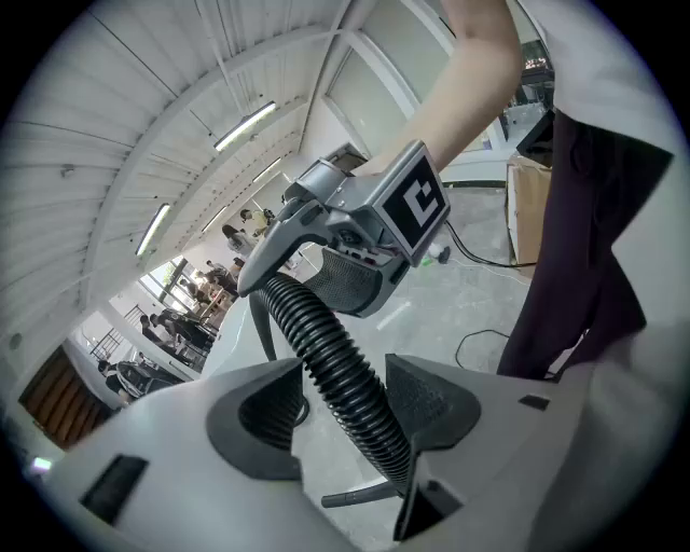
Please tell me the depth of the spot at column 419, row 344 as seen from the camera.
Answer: 91.0 centimeters
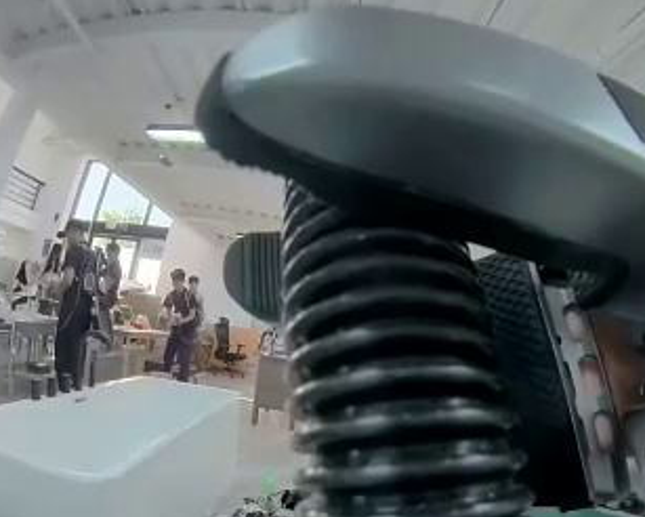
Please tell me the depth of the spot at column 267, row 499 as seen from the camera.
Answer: 132.6 centimeters
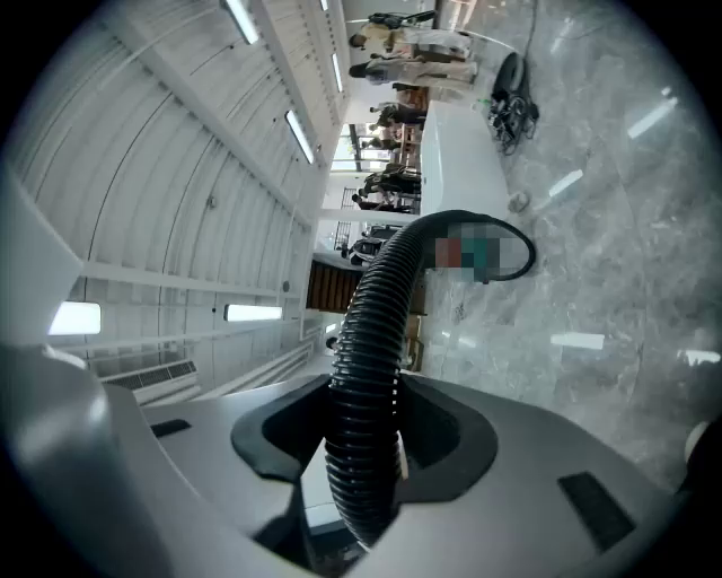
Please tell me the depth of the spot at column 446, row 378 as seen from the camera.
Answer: 185.0 centimeters
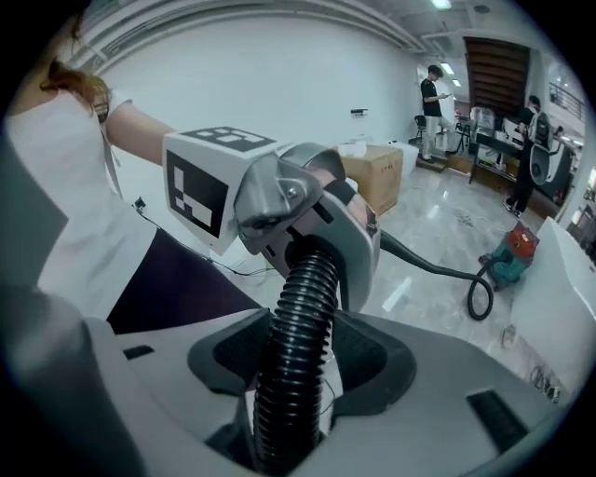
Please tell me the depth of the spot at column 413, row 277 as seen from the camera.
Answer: 88.7 centimeters
